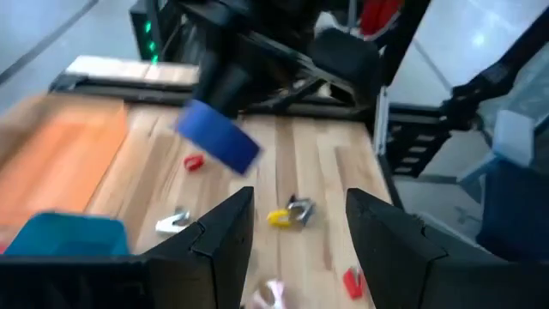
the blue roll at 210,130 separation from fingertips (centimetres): 9
